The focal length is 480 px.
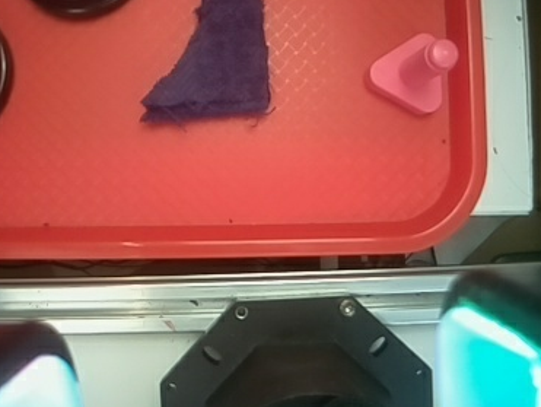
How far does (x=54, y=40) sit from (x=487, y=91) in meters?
0.286

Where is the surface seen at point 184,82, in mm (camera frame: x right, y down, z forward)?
(-53, -75, 293)

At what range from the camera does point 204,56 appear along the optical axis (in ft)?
0.965

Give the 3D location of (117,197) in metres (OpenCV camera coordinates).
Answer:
(-0.096, -0.003, 0.300)

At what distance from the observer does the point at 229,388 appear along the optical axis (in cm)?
25.3

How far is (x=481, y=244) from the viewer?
328mm

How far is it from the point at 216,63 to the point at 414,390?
0.225m

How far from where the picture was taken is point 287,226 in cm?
30.6

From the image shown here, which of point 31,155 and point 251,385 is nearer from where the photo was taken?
point 251,385

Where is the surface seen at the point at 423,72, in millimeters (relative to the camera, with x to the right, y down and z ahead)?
(89, -76, 275)

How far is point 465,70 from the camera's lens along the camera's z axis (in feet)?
0.981

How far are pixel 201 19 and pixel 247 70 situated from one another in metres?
0.044

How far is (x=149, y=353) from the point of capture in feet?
0.963

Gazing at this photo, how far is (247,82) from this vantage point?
0.295 metres

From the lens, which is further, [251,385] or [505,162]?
[505,162]

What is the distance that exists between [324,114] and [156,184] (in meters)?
0.115

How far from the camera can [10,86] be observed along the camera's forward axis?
294 mm

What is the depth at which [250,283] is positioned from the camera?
0.958 ft

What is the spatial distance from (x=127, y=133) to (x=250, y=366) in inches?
6.21

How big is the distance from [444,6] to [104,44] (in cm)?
22.2
